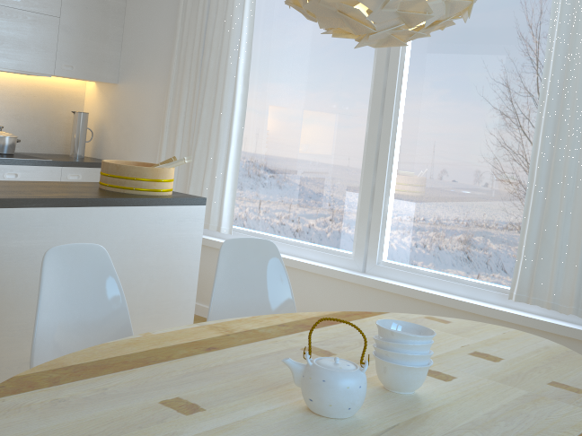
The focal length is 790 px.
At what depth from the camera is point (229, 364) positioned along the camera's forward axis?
2.10 metres

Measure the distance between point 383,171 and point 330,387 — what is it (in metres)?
3.03

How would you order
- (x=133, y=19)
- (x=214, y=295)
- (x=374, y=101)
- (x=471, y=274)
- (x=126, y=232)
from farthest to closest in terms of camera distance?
(x=133, y=19) > (x=374, y=101) > (x=471, y=274) > (x=126, y=232) > (x=214, y=295)

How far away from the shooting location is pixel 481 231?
4.40m

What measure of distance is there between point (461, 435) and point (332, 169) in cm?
324

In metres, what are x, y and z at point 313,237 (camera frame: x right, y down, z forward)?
(0.14, 0.12, 5.06)

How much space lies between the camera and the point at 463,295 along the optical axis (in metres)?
4.44

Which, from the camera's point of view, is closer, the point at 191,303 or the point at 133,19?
the point at 191,303

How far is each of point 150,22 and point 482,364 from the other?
4.18 m

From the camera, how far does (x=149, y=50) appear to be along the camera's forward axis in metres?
5.80

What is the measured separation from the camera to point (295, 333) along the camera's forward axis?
2.50 metres

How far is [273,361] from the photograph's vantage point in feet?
7.18

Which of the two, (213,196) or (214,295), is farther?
(213,196)

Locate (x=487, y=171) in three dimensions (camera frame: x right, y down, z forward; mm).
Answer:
(1053, -254, 4368)

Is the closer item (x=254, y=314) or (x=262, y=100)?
(x=254, y=314)

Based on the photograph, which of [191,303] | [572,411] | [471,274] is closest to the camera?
[572,411]

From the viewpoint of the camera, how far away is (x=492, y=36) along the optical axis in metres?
4.32

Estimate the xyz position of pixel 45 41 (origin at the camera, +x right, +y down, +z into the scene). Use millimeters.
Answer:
(-1735, -1242, 5428)

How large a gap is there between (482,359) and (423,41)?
2.53 metres

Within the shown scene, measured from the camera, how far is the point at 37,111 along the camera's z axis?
19.4 ft

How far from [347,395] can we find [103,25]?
4.67 metres

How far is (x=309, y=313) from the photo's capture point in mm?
2791

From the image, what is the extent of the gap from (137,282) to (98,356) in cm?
179
